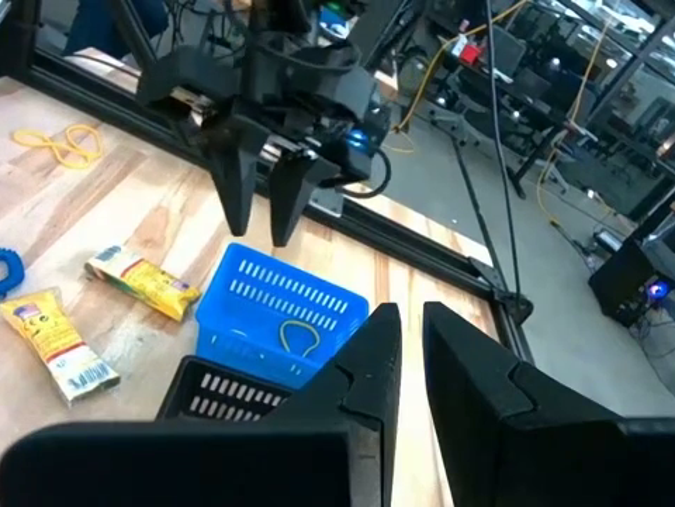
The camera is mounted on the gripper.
### To protect a centred gripper from the yellow crayon packet at (85, 375), on which side should a bumper pad go, right or left?
Left

### For the yellow crayon packet at (85, 375) to stay on its side of the gripper but get farther away, must it move right or left in the camera's view?
Left

